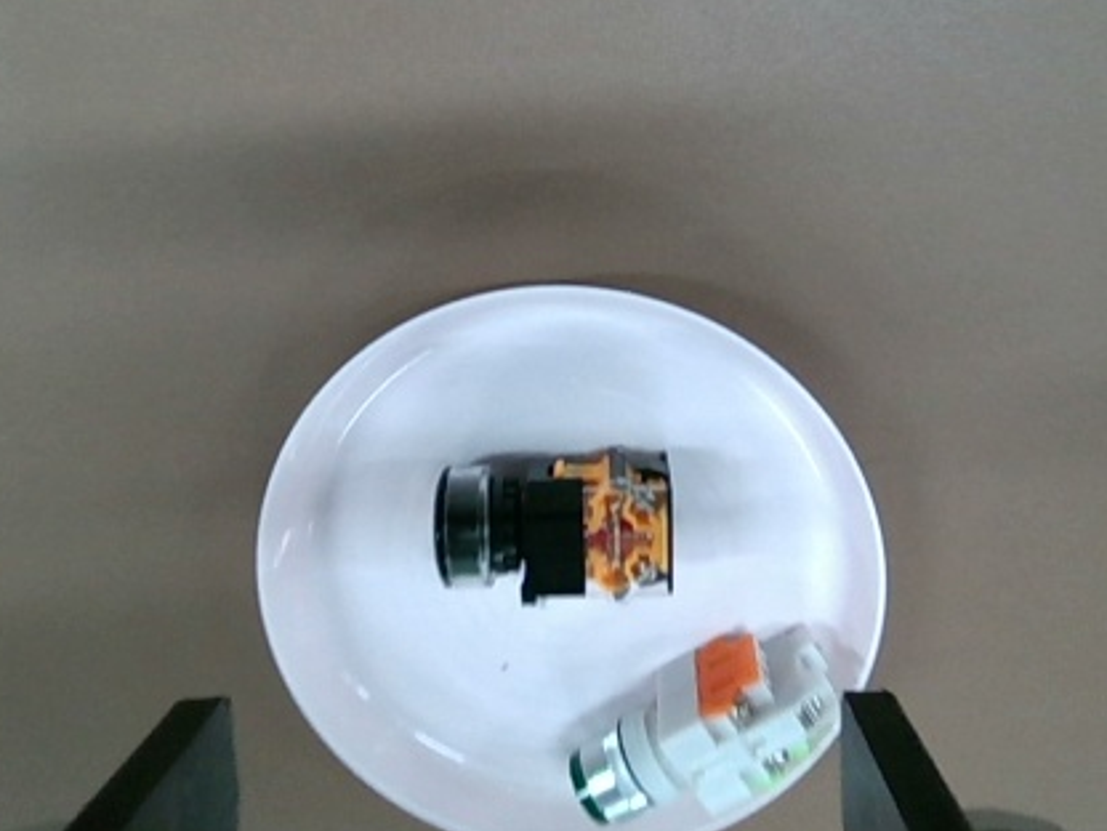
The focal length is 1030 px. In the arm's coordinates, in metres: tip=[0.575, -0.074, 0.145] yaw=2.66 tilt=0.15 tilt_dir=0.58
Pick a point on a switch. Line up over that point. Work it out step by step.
Switch: pixel (560, 526)
Going straight down, the gripper lands at: (598, 421)
Gap right in the image ≈ -0.008 m
Gap up in the image ≈ -0.021 m
Image right, in the arm's axes = (cos(yaw), sin(yaw)) = (cos(2.66), sin(2.66)) = (-0.886, 0.463)
Image up, in the arm's axes = (-sin(yaw), cos(yaw)) = (-0.463, -0.886)
Move = gap right × image right + gap up × image up = -0.008 × (-0.886, 0.463) + (-0.021) × (-0.463, -0.886) = (0.017, 0.015) m
Target = tip + move = (0.575, -0.074) + (0.017, 0.015) = (0.592, -0.059) m
Distance to move = √(0.017² + 0.015²) = 0.023 m
Lined up before moving (within 0.02 m)? 0.023 ≥ 0.02, so no
